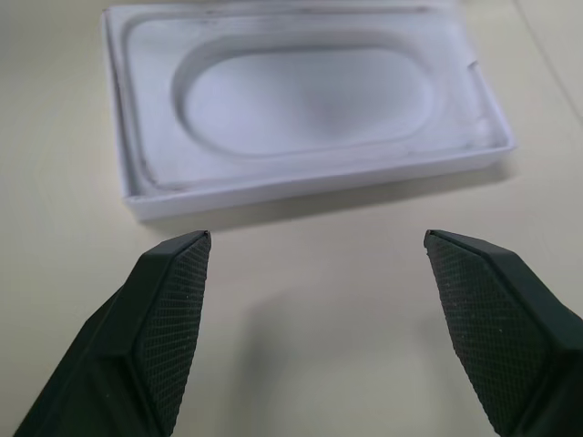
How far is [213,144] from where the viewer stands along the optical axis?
16.0 cm

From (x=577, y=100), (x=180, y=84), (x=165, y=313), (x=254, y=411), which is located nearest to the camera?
(x=165, y=313)

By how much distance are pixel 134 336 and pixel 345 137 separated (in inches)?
5.70

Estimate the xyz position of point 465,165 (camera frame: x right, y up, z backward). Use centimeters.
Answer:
(9.2, 2.7, -18.3)

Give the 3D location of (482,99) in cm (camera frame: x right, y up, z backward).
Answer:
(11.2, 6.8, -20.4)

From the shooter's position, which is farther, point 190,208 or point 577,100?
point 577,100

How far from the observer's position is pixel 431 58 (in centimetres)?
20.9

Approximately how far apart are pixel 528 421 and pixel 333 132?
14.1 cm

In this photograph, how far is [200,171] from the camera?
0.154 metres

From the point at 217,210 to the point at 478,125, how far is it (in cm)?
15.2

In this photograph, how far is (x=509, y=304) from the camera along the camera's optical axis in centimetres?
6.5

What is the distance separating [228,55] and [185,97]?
0.034m

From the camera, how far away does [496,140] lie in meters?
0.195

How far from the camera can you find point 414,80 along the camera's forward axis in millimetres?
201

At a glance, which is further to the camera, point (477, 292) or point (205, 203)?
point (205, 203)

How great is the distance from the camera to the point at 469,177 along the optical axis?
18.5 centimetres

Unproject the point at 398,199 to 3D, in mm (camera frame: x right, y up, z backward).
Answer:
(53, 9, -171)

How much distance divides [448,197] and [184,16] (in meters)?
0.157

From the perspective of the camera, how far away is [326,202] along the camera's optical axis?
162 mm

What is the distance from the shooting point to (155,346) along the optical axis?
0.062m

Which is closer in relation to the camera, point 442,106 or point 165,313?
point 165,313

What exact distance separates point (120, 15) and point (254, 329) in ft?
0.495

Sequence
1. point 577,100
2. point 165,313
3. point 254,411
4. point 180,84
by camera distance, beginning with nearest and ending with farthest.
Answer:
1. point 165,313
2. point 254,411
3. point 180,84
4. point 577,100
